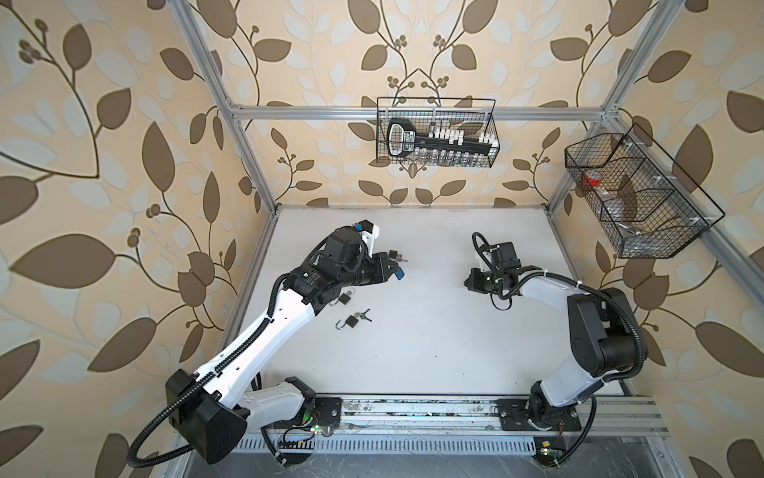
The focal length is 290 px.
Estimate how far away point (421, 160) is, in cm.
91.0
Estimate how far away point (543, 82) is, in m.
0.878
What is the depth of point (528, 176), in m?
1.141
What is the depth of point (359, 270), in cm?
61.3
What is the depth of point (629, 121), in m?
0.862
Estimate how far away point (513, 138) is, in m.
1.022
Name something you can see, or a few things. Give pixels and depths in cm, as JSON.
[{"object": "black padlock front keys", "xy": [352, 321], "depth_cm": 91.5}, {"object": "clear plastic bag", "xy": [636, 242], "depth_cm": 64.8}, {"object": "red capped item", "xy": [591, 177], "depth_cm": 89.2}, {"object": "back wire basket", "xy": [411, 132], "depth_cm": 84.0}, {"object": "black socket set holder", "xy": [403, 138], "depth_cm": 85.8}, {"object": "side wire basket", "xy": [644, 216], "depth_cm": 75.9}]
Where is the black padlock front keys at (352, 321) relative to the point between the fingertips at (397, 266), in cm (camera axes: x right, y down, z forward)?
-13.9, 18.9, 18.0
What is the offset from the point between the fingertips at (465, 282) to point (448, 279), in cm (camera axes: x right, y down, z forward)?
-5.1, -0.5, 2.8
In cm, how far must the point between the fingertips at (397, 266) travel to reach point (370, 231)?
12.2
